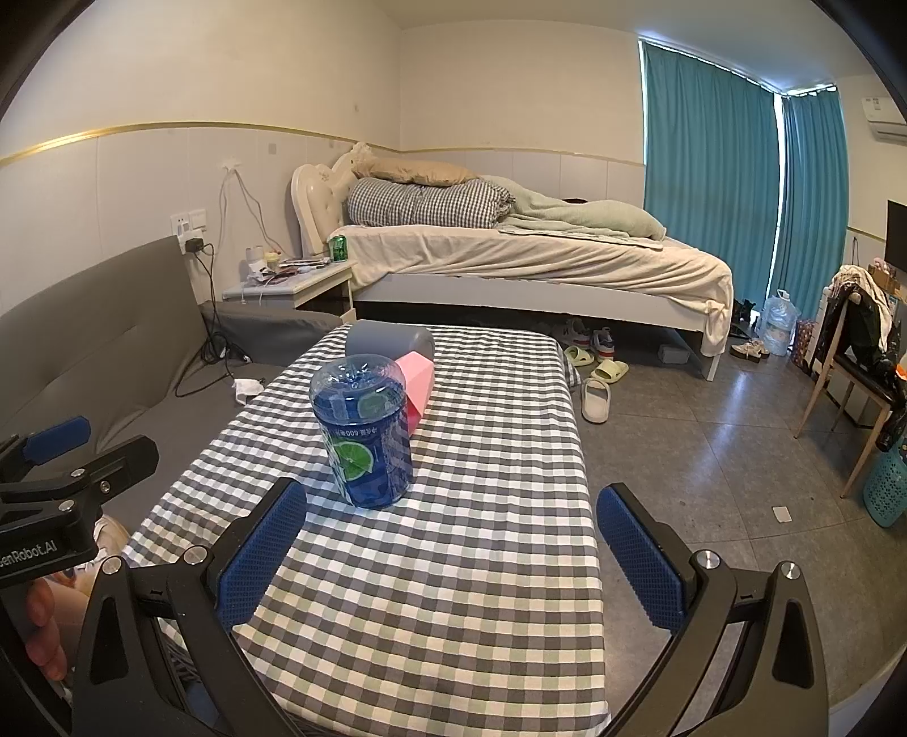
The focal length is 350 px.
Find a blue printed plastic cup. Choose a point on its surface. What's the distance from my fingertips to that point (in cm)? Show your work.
Where the fingertips would meet: pixel (454, 476), depth ≈ 12.9 cm
Blue printed plastic cup: pixel (357, 395), depth ≈ 23.0 cm
Forward = object depth - fingertip depth = 23.0 - 12.9 = 10.1 cm
Right of the fingertips ≈ -6.4 cm
Down from the fingertips ≈ -2.6 cm
Distance = sqrt(forward^2 + right^2 + down^2) = sqrt(10.1^2 + (-6.4)^2 + (-2.6)^2) = 12.2 cm
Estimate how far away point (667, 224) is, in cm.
238.9
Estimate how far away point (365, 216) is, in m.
1.647
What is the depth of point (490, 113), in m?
2.289
